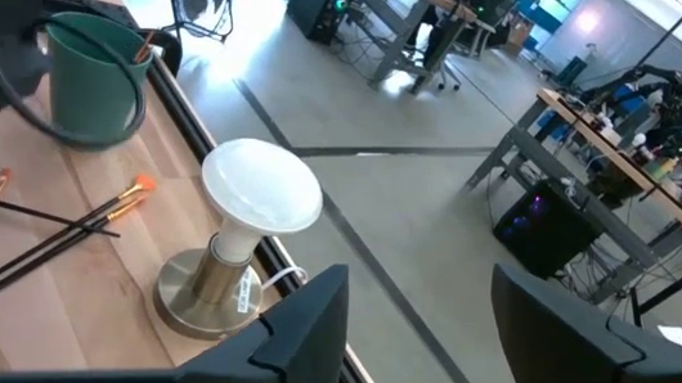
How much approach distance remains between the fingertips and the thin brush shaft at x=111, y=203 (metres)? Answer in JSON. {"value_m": 0.305}
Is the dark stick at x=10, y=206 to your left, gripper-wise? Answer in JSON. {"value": true}
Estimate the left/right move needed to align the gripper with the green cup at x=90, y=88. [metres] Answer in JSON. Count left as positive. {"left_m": 0.300}
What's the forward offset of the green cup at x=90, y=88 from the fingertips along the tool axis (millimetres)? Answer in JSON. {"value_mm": 320}
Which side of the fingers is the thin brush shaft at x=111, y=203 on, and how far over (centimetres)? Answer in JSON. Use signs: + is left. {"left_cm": 29.6}
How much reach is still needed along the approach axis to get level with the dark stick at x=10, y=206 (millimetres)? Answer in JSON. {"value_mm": 248}
